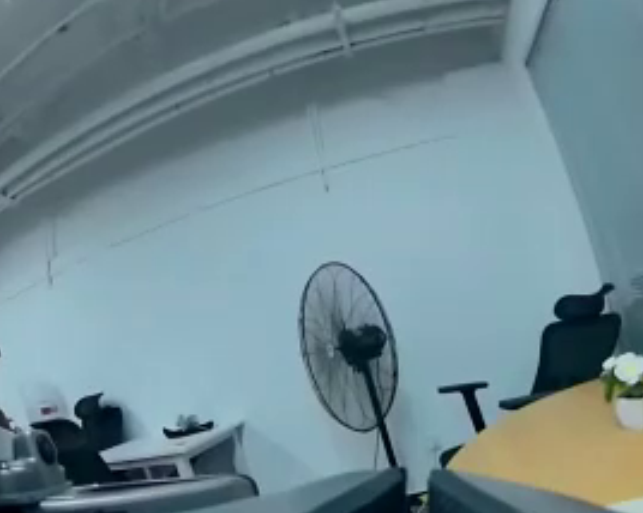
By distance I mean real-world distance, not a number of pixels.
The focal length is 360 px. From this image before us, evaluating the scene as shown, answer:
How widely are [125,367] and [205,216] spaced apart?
3.972 ft

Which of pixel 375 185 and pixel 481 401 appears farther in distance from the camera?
pixel 375 185

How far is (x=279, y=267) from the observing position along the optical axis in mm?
2289

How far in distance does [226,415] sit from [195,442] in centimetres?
36.2

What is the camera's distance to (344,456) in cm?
195.5

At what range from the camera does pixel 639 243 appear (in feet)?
3.683

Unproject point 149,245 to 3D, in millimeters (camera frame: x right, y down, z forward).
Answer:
(-1248, -89, 2642)

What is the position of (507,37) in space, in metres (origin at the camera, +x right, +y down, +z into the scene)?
(1.117, -1.475, 1.952)

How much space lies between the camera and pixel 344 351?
1634 mm

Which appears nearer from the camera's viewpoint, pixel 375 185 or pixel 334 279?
pixel 334 279

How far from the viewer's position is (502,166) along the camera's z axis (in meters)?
1.970

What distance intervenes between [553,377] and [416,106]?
6.122 ft

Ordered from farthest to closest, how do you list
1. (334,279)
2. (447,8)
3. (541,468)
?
(447,8), (334,279), (541,468)

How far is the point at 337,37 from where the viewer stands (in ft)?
6.654

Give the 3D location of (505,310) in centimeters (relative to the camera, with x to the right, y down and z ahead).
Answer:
(101.0, 29.6, 179.7)

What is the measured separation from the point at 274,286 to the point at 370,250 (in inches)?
25.02

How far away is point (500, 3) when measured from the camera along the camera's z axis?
1821 mm

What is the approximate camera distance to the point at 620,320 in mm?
1068

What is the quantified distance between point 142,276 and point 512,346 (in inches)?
98.84

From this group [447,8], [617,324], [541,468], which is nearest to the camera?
[541,468]

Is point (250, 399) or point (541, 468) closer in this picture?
point (541, 468)

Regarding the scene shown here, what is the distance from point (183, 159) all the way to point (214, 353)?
4.692 ft

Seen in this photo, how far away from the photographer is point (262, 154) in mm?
2514
